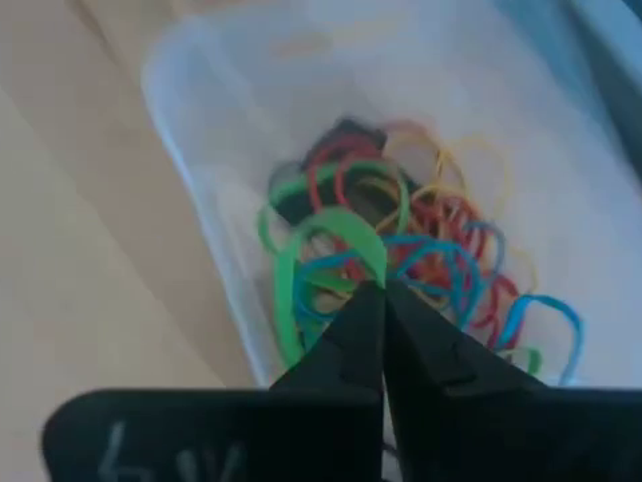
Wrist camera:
Query: Which of the point at (309, 83) or the point at (349, 367) is the shorter distance from the camera?
Result: the point at (349, 367)
Query: Find the distance between the point at (264, 411) and the camera. Report lengths in inches.
Result: roughly 1.3 inches
Query: Need the farther of the point at (565, 74) and the point at (341, 176) from the camera.
Result: the point at (565, 74)
Query: Please tell me the depth of the point at (30, 46) as seen from the camera. Report lengths in inches.
Result: roughly 7.8 inches
Query: Please compute the straight-line distance between the point at (99, 358) and the point at (341, 176). Report lengths in inches.
Result: roughly 5.0 inches
